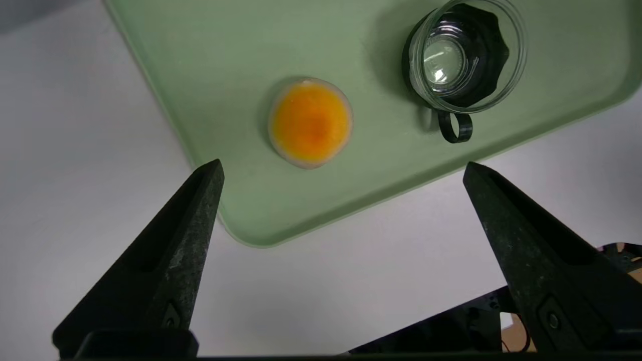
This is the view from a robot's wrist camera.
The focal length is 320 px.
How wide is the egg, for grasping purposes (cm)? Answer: 5.9
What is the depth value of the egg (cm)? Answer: 23.0
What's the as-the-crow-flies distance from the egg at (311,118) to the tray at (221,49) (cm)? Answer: 8.8
